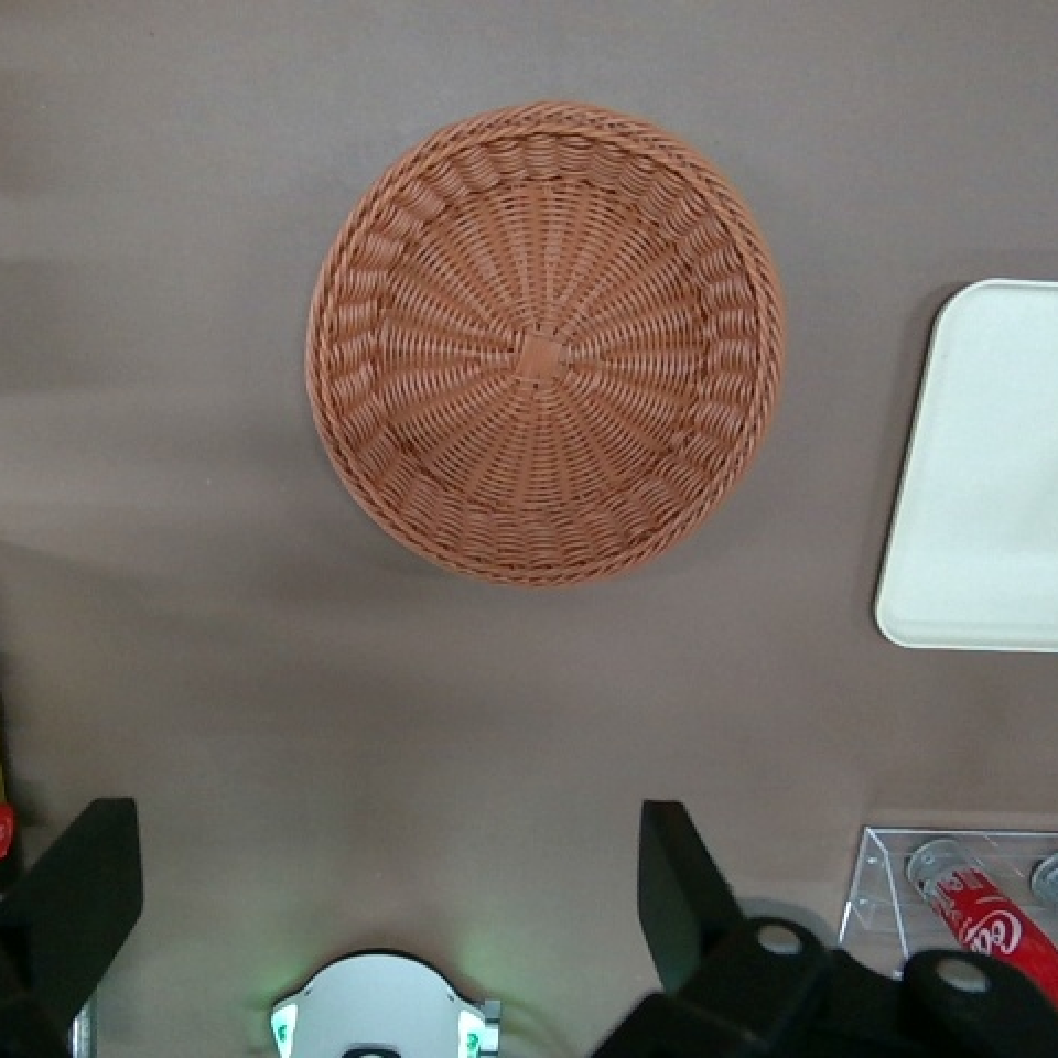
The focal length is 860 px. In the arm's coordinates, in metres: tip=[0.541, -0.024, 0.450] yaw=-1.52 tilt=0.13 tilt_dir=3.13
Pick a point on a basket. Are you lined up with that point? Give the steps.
Basket: at (545, 329)
Spot straight below the gripper: (442, 432)
Error right in the picture: about 0.069 m
Error up in the picture: about 0.068 m
Picture right, in the arm's axes = (cos(yaw), sin(yaw)) = (cos(-1.52), sin(-1.52)) = (0.051, -0.999)
Picture up, in the arm's axes = (-sin(yaw), cos(yaw)) = (0.999, 0.051)
Move = error right * picture right + error up * picture up = 0.069 * (0.051, -0.999) + 0.068 * (0.999, 0.051) = (0.071, -0.065) m
New position = tip + move = (0.541, -0.024) + (0.071, -0.065) = (0.612, -0.089) m
Distance to move = sqrt(0.071^2 + (-0.065)^2) = 0.096 m
Lined up (within 0.02 m)? 0.096 >= 0.02, so no
